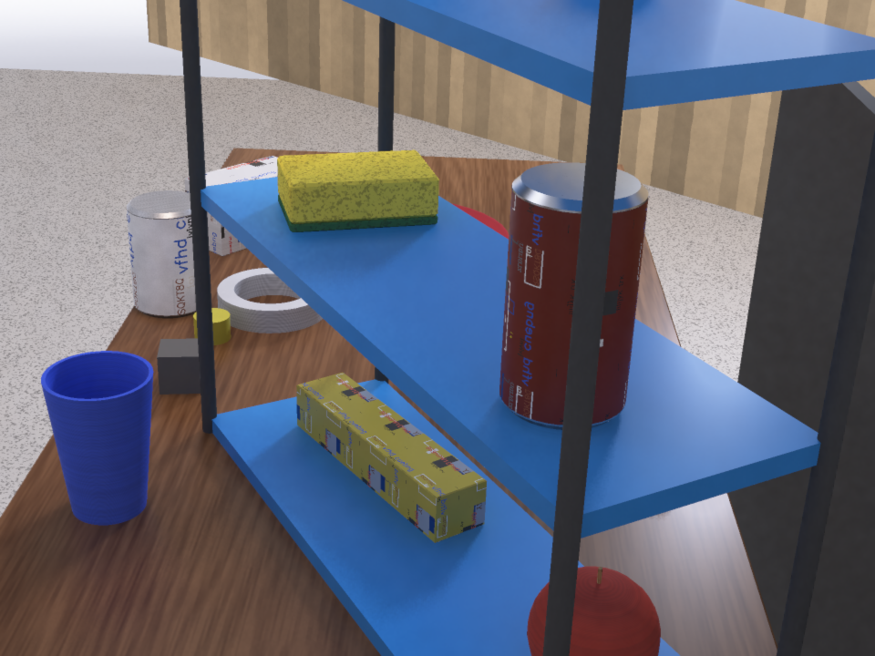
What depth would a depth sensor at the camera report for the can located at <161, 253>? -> around 1.2 m
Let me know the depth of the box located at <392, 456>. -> around 0.9 m
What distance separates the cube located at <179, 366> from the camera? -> around 1.1 m
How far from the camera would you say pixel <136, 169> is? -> around 4.4 m
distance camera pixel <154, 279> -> around 1.2 m
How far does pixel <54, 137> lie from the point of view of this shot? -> around 4.7 m
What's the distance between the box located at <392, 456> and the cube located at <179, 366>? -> around 0.3 m
